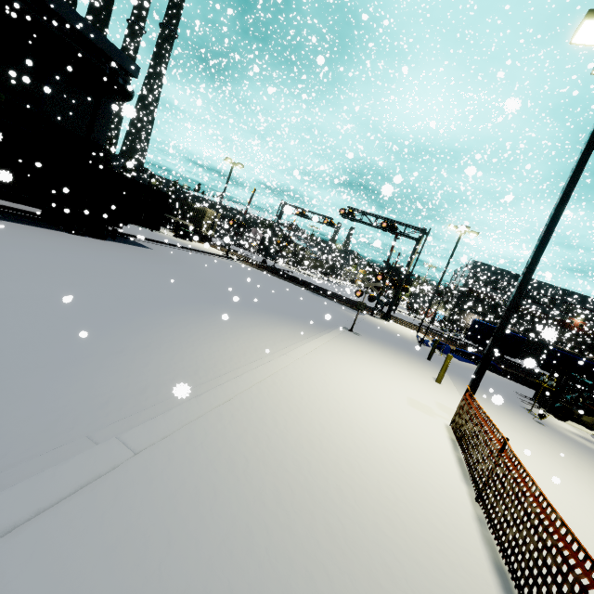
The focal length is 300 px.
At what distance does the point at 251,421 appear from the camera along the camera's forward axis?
447 cm

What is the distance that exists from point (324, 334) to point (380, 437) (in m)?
7.69

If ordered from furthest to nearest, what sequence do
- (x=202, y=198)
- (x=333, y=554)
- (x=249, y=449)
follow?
1. (x=202, y=198)
2. (x=249, y=449)
3. (x=333, y=554)

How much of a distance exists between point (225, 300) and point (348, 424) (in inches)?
339

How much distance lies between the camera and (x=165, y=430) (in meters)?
3.61

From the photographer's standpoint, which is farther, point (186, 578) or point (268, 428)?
point (268, 428)

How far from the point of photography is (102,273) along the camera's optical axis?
9.97 metres

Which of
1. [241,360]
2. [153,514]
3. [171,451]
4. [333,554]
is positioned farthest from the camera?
[241,360]

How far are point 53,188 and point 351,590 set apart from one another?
55.6ft

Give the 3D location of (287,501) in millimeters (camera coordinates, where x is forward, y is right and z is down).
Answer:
(3279, -108, 2260)

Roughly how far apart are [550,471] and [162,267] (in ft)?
51.9

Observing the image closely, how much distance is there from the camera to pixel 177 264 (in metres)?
16.9

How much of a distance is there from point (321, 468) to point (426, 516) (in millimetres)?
1474

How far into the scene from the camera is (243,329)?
966cm

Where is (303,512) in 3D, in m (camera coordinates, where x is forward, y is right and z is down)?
(3.22, 0.08, 2.34)

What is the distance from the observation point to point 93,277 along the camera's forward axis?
30.3 ft

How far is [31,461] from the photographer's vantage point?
286 cm

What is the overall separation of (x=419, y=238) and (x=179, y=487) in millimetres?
27316

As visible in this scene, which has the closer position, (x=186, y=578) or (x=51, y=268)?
(x=186, y=578)

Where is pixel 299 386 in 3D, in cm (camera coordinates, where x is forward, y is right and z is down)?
(636, 5, 192)

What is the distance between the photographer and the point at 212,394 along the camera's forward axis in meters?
4.71

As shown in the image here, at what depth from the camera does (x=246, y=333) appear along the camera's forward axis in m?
9.41
